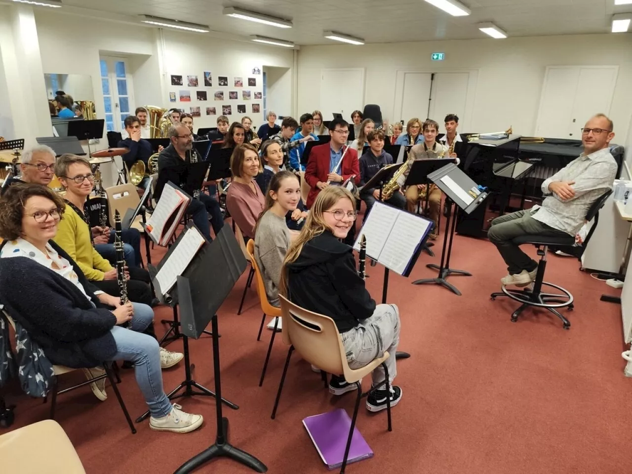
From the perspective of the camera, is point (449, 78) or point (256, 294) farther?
point (449, 78)

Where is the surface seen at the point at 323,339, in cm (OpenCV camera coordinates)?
(4, 48, 193)

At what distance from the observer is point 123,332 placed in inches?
85.3

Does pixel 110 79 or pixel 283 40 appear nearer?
pixel 110 79

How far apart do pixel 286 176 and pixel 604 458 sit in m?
2.47

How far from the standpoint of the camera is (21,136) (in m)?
6.82

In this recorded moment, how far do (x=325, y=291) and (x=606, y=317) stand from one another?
3012mm

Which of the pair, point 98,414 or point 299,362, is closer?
point 98,414

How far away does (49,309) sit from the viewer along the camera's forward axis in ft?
6.07

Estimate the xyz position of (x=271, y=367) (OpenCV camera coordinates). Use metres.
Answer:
(-0.31, 0.91, 2.88)

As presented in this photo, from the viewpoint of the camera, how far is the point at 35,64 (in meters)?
6.56

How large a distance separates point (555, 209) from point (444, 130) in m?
7.93

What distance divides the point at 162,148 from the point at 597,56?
28.1 feet

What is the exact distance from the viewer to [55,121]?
7.06 meters

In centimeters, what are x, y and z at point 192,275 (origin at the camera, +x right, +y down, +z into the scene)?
(-55, 17, 185)

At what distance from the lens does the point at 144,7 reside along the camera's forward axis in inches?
264

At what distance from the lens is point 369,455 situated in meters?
2.17

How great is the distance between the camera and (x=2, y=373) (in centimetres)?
208

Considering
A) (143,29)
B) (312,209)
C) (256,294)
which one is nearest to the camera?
(312,209)

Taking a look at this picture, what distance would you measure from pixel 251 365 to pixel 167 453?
2.74 ft

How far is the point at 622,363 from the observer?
3000 mm

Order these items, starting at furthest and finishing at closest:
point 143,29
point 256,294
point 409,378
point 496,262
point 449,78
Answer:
point 449,78 → point 143,29 → point 496,262 → point 256,294 → point 409,378

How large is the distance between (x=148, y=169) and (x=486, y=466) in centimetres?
539
